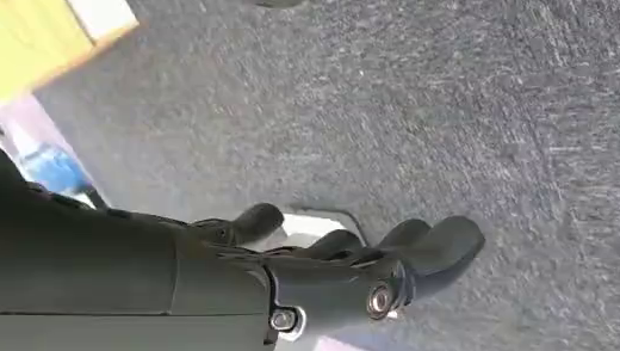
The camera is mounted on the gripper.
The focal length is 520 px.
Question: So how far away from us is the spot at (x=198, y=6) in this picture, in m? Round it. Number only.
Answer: 1.11

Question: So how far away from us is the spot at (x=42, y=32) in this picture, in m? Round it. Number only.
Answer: 1.23

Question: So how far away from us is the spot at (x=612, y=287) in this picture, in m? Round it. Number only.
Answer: 0.86

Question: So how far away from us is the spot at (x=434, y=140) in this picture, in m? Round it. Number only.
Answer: 0.91

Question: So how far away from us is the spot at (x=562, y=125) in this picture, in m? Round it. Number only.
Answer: 0.73

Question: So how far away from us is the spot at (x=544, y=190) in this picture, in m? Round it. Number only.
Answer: 0.82

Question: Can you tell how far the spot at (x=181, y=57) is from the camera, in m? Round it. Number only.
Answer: 1.29

